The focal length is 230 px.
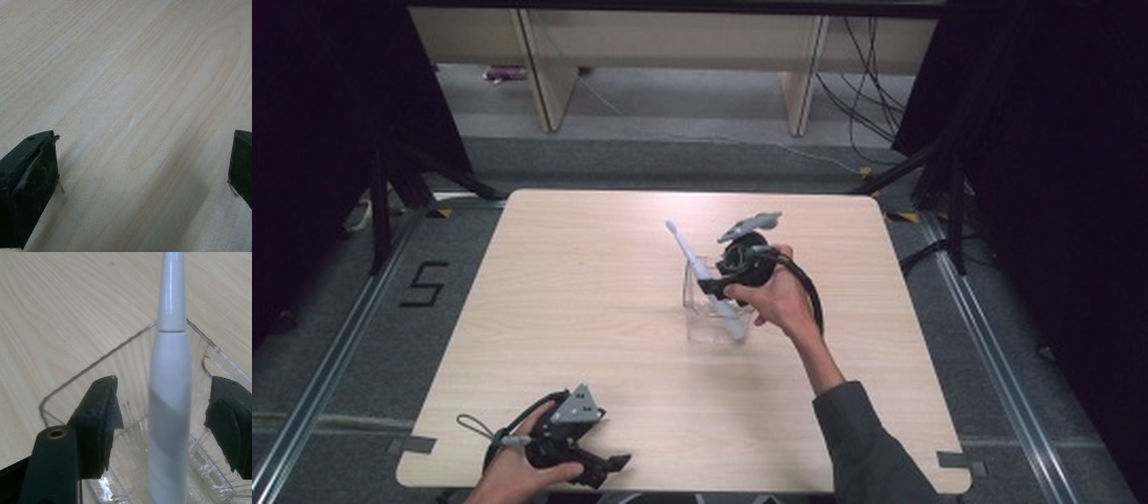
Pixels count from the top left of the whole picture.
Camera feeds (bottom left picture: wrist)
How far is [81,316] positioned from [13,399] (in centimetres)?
12.4

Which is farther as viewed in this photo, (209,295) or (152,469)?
(209,295)

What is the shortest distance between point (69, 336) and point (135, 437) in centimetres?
14.3

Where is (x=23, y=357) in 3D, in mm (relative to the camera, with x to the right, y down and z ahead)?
(-115, -23, 267)

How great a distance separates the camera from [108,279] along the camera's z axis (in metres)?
0.314

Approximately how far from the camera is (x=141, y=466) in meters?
0.197

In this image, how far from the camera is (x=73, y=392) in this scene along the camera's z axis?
117mm

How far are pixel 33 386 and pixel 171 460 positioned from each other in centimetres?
18.7

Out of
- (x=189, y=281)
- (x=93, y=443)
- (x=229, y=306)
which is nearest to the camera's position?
(x=93, y=443)

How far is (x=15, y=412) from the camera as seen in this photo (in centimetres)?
23.6

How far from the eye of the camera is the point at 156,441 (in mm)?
105

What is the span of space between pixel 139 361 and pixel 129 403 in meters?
0.047

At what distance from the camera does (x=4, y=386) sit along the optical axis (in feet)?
0.826

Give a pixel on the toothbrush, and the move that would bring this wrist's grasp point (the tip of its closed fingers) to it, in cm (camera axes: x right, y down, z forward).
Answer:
(171, 393), offset (0.5, 0.1, -0.5)

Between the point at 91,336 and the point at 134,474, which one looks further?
the point at 91,336

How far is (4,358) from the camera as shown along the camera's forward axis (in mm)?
270

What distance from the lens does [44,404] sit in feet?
0.385

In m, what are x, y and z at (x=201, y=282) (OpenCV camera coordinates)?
(0.099, -0.125, 0.293)
